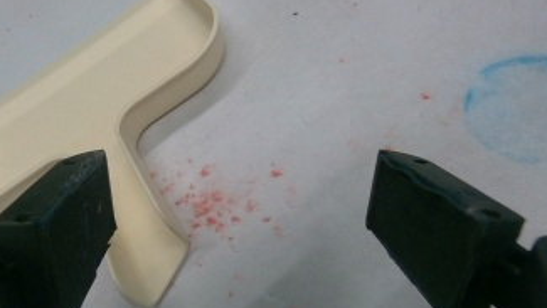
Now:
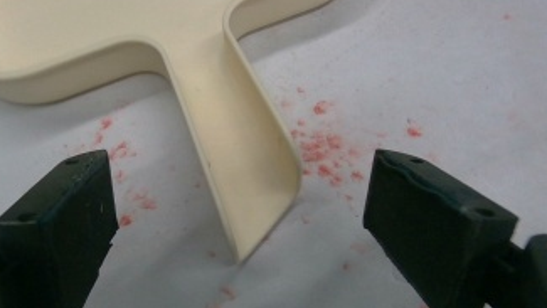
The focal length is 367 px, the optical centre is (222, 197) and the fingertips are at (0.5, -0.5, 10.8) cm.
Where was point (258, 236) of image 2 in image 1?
[164, 284]
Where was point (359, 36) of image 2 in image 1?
[231, 104]
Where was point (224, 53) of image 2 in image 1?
[121, 155]
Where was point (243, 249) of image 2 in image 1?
[154, 297]
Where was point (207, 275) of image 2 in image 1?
out of view
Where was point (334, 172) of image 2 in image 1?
[218, 220]
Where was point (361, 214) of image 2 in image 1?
[242, 249]
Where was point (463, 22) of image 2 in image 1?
[308, 73]
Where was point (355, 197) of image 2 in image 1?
[236, 237]
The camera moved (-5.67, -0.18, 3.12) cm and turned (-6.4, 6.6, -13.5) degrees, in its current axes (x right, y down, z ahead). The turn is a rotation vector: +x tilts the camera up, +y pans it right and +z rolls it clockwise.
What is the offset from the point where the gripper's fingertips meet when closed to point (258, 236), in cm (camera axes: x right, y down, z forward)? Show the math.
Match in image 1: (164, 284)
Lens distortion: small
Without the rotation = (164, 284) rotated by (6.4, -6.6, 13.5) degrees = (107, 223)
Disparity in x = 107 − 258 = -151 px
Pixels from centre = 107 − 222 = -115 px
Depth = (focal length × move right − pixels from centre × move ahead) ÷ disparity = (367 × (-5.67) − (-115) × 3.12) ÷ (-151) = (-2080.89 − (-358.8)) ÷ (-151) = -1722.09 ÷ (-151) = 11.4 cm
Right of the camera = (x − centre x) × depth ÷ focal length = (258 − 222) × 11.4 ÷ 367 = 1.1 cm
Down from the camera = (y − centre y) × depth ÷ focal length = (236 − 197) × 11.4 ÷ 367 = 1.2 cm
From the fingertips = (right, down, depth) − fingertips = (1.1, 1.2, 11.4) − (0.5, -0.5, 10.8) = (0.6, 1.7, 0.6) cm
Between the fingers? maybe
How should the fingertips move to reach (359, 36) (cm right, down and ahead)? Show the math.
Match in image 1: (231, 104)
Lens distortion: small
Without the rotation = (231, 104) rotated by (6.4, -6.6, 13.5) degrees = (216, 59)
Disparity in x = 216 − 359 = -143 px
Pixels from centre = 216 − 222 = -6 px
Depth = (focal length × move right − pixels from centre × move ahead) ÷ disparity = (367 × (-5.67) − (-6) × 3.12) ÷ (-143) = (-2080.89 − (-18.72)) ÷ (-143) = -2062.17 ÷ (-143) = 14.4 cm
Right of the camera = (x − centre x) × depth ÷ focal length = (359 − 222) × 14.4 ÷ 367 = 5.4 cm
Down from the camera = (y − centre y) × depth ÷ focal length = (36 − 197) × 14.4 ÷ 367 = -6.3 cm
From the fingertips = (right, down, depth) − fingertips = (5.4, -6.3, 14.4) − (0.5, -0.5, 10.8) = (4.9, -5.8, 3.6) cm
Between the fingers? no
